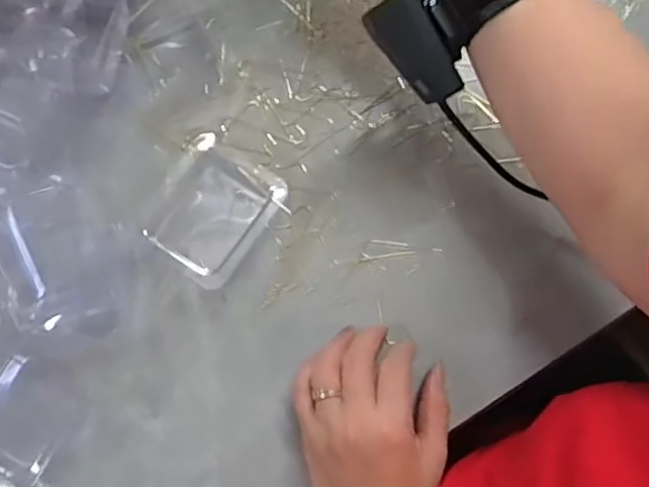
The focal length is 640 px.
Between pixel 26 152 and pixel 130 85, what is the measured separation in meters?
0.09

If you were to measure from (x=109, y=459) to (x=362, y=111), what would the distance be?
0.30 meters

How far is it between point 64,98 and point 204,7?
13.2 cm

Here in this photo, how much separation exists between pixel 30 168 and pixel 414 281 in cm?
27.4

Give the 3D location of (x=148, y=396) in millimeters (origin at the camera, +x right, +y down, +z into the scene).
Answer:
(-119, 103, 432)

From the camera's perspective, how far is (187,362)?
43.4cm

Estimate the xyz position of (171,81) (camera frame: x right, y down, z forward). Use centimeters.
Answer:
(-11.5, -12.2, 48.1)

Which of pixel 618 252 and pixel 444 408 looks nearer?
pixel 618 252

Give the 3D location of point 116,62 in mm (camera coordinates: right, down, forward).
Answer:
(-149, -130, 459)

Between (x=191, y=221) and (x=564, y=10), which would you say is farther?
(x=191, y=221)

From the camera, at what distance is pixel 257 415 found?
0.43 m

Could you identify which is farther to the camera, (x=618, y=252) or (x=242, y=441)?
(x=242, y=441)

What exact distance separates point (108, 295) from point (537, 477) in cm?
29.6

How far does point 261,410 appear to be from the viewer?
428 millimetres

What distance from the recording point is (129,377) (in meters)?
0.43

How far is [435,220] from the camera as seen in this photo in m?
0.46

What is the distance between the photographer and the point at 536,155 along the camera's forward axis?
1.212 feet

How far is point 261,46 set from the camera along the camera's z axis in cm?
49.3

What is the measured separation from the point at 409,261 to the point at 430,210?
0.137 ft

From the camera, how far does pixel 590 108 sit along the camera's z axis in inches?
13.32

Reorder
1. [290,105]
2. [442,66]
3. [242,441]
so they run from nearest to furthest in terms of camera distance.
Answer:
[442,66] → [242,441] → [290,105]

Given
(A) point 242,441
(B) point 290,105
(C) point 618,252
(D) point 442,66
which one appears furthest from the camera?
(B) point 290,105

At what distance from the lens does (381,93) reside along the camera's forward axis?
48.4 centimetres
